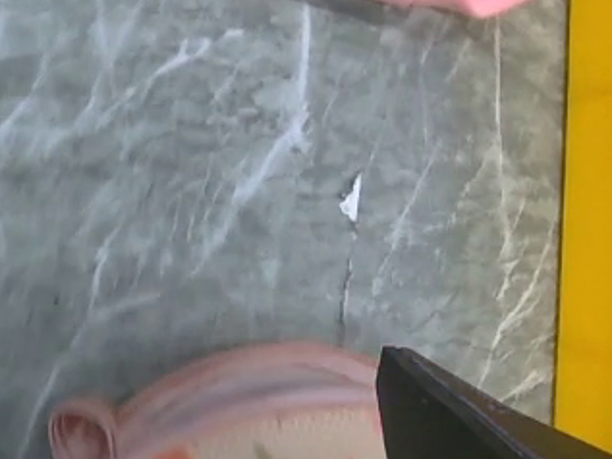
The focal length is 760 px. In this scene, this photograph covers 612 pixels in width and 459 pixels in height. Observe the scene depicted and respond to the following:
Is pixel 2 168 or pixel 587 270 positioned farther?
pixel 587 270

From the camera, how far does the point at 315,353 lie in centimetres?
27.0

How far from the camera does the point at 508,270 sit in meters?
0.378

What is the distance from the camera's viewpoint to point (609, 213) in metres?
0.370

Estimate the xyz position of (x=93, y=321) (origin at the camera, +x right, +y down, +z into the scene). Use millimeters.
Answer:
(-76, 33, 263)

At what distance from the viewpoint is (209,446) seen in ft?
0.764

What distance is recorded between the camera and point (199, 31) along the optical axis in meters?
0.289

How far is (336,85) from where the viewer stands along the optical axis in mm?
324

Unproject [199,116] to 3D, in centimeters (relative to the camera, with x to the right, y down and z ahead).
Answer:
(-4.1, -4.3, 28.9)

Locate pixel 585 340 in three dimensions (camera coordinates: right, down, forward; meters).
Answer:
(0.131, 0.053, 0.377)

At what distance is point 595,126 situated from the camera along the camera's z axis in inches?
14.96

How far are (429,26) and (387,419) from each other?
24.5cm

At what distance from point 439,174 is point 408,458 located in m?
0.234

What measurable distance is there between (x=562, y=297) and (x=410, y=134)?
0.120 metres

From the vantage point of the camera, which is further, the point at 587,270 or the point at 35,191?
the point at 587,270

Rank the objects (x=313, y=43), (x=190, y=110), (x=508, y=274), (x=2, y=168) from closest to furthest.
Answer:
1. (x=2, y=168)
2. (x=190, y=110)
3. (x=313, y=43)
4. (x=508, y=274)

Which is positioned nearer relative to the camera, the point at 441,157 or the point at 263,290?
the point at 263,290

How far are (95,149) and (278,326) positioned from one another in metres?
0.102

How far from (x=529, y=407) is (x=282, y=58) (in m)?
0.210

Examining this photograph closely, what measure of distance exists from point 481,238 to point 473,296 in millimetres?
27

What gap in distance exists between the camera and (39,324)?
25.2 centimetres

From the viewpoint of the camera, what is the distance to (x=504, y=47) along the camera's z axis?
37.8 centimetres

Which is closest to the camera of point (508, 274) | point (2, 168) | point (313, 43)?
point (2, 168)
